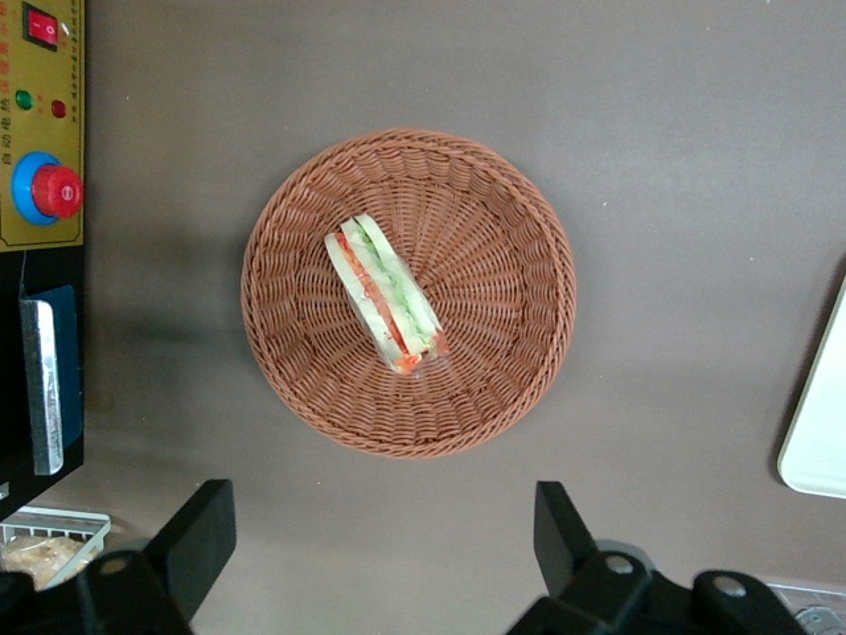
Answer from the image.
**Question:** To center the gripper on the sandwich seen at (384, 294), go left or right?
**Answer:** left

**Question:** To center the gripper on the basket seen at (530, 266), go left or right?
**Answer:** right

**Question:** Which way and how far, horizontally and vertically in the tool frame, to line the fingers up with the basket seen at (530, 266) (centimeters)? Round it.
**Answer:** right by 11 cm; up by 5 cm

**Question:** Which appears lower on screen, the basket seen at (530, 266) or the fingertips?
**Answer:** the fingertips

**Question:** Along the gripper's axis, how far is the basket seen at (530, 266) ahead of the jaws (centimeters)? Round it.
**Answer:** 32 cm

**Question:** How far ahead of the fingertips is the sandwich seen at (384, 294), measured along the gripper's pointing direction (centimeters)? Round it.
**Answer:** 25 cm

